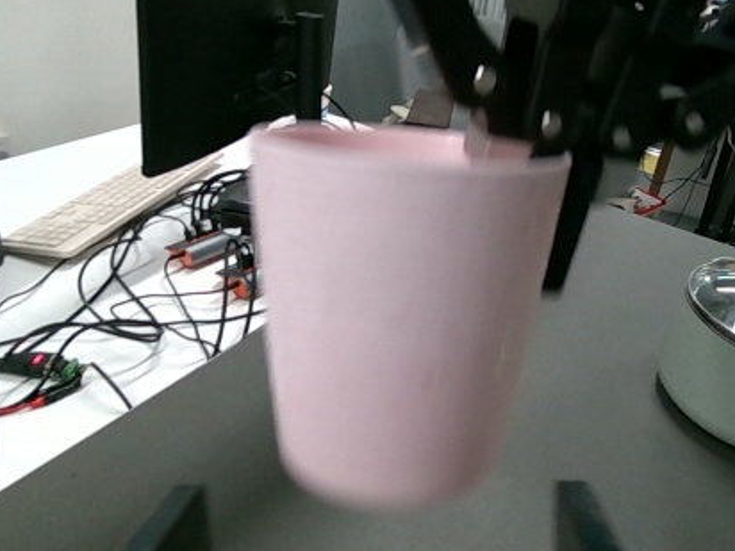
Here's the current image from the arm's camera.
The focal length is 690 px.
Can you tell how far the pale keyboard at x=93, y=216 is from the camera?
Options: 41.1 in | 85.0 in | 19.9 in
41.1 in

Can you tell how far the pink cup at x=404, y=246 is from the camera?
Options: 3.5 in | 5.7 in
5.7 in

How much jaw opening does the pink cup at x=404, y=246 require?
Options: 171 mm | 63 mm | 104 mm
63 mm

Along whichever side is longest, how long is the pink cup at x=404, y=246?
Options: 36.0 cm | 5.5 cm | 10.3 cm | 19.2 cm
10.3 cm

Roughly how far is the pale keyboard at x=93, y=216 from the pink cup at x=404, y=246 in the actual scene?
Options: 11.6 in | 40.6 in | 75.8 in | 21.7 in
40.6 in

